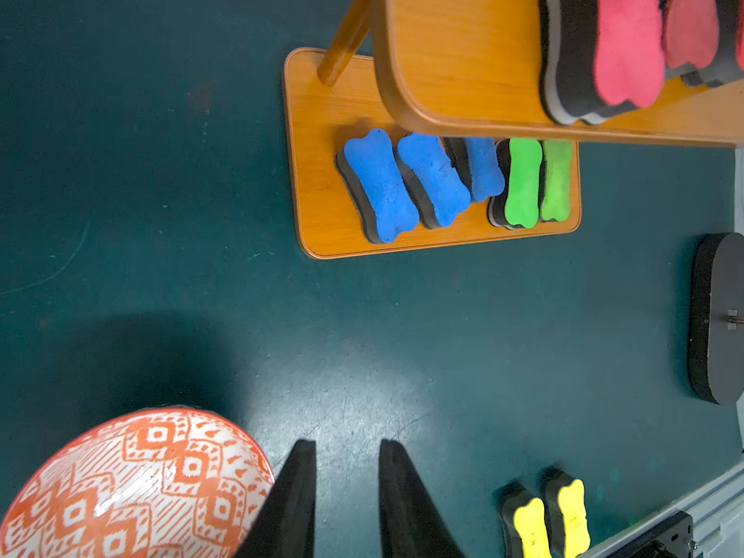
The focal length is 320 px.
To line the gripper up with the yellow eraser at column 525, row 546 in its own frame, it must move 10 in down.
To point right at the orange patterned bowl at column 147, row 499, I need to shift 5 in to the left and 4 in down.
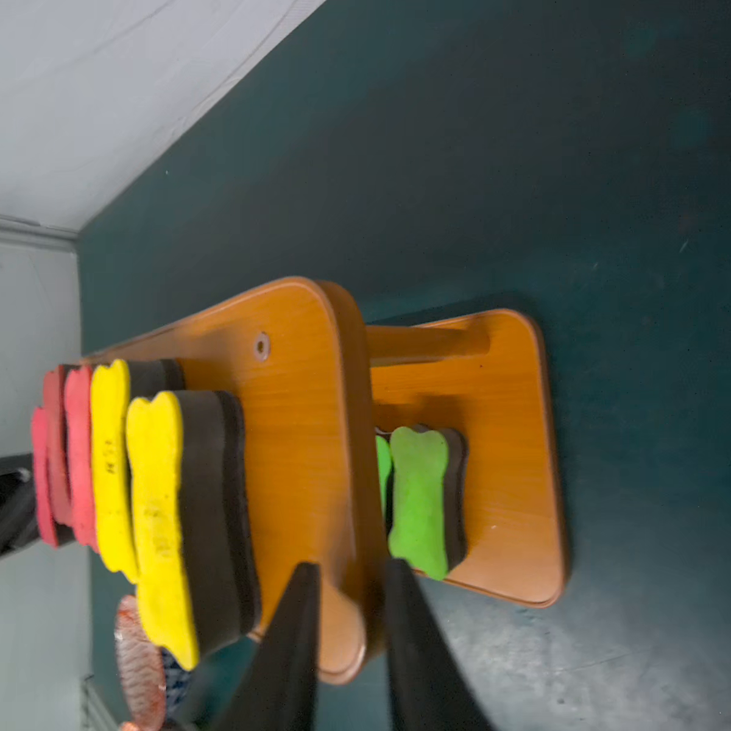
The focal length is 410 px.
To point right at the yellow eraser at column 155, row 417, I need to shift 2 in to the left and 1 in up.
